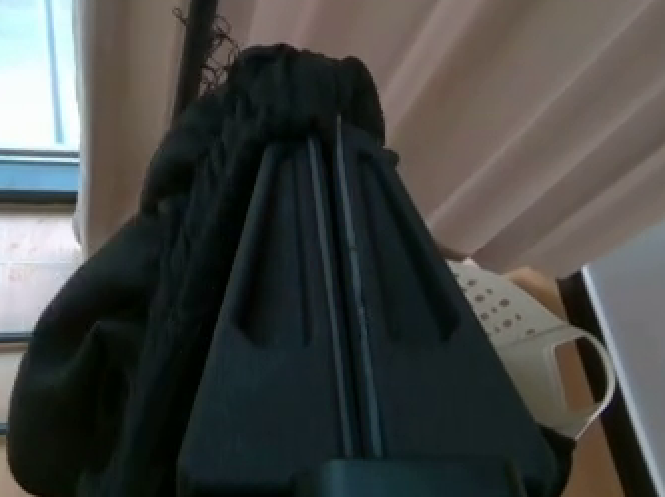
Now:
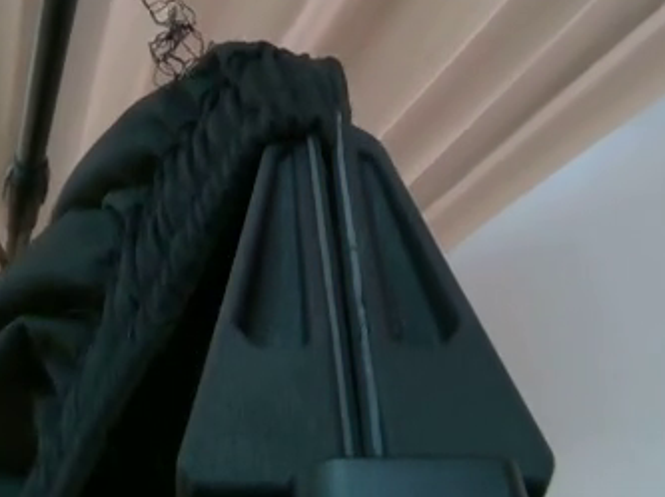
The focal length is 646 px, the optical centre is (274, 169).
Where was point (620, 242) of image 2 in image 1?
out of view
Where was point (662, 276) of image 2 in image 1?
out of view
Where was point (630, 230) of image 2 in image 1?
out of view
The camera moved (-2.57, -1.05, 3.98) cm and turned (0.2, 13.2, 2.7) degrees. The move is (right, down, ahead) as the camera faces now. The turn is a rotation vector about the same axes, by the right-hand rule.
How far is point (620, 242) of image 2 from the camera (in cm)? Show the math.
Same point in image 1: out of view, so can't triangulate
Estimated depth ≈ 112.6 cm
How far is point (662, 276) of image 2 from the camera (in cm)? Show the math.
Same point in image 1: out of view, so can't triangulate
Estimated depth ≈ 106.5 cm
